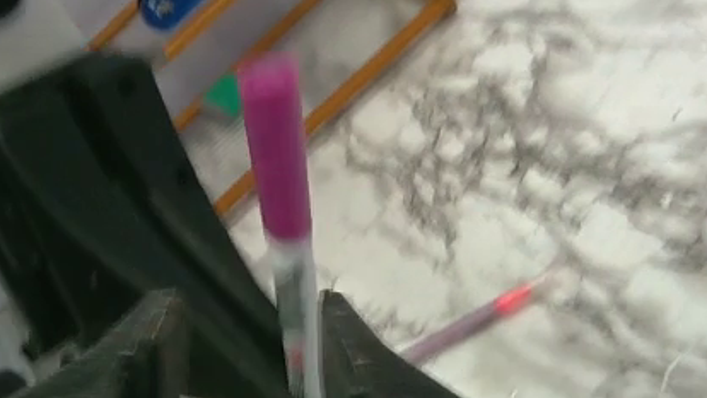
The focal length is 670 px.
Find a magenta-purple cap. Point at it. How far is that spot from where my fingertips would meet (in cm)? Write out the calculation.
Where the fingertips would meet: at (250, 308), depth ≈ 14.9 cm
Magenta-purple cap: at (268, 91), depth ≈ 12.8 cm
Forward = object depth - fingertip depth = 12.8 - 14.9 = -2.1 cm
Right of the fingertips ≈ 0.4 cm
Down from the fingertips ≈ -4.4 cm
Distance = √(forward² + right² + down²) = √((-2.1)² + 0.4² + (-4.4)²) = 4.9 cm
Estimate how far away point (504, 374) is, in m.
0.435
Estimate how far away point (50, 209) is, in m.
0.182
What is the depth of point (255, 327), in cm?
19.4
